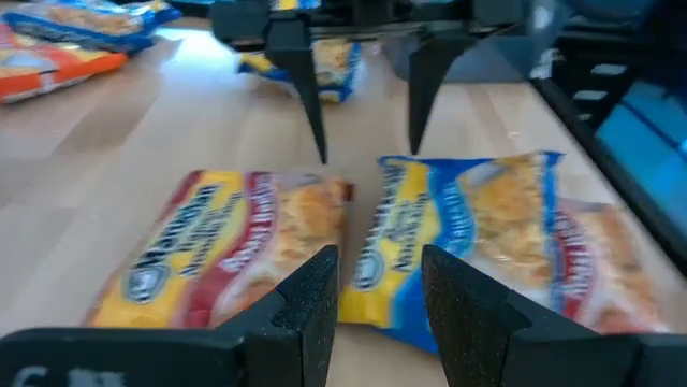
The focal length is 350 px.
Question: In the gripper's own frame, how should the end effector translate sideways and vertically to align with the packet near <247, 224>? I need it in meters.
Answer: 0.066 metres to the left; 0.025 metres down

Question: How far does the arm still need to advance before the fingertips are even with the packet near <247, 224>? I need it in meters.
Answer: 0.081 metres

